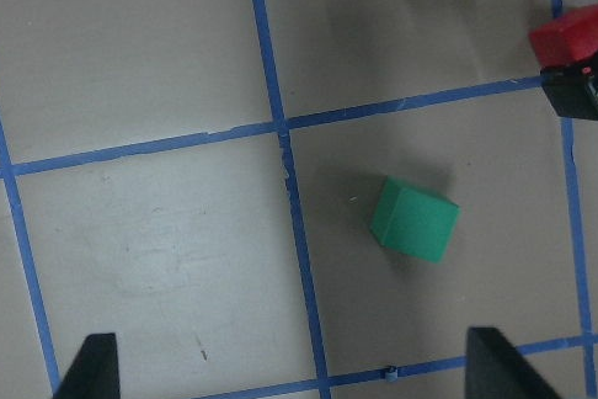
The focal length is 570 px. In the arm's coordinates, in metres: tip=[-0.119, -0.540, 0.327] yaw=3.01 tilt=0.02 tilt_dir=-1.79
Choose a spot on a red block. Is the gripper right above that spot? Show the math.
Red block: pixel (575, 36)
Going straight down, the gripper lands at: (260, 170)
Offset right in the image ≈ 0.236 m
Offset up in the image ≈ 0.104 m
Image right, in the arm's axes = (cos(yaw), sin(yaw)) = (cos(3.01), sin(3.01)) = (-0.991, 0.131)
Image up, in the arm's axes = (-sin(yaw), cos(yaw)) = (-0.131, -0.991)
Move = offset right × image right + offset up × image up = 0.236 × (-0.991, 0.131) + 0.104 × (-0.131, -0.991) = (-0.247, -0.072) m
Goal = tip + move = (-0.119, -0.540) + (-0.247, -0.072) = (-0.366, -0.612) m
Distance to move = √((-0.247)² + (-0.072)²) = 0.257 m
Lined up (within 0.02 m)? 0.257 ≥ 0.02, so no
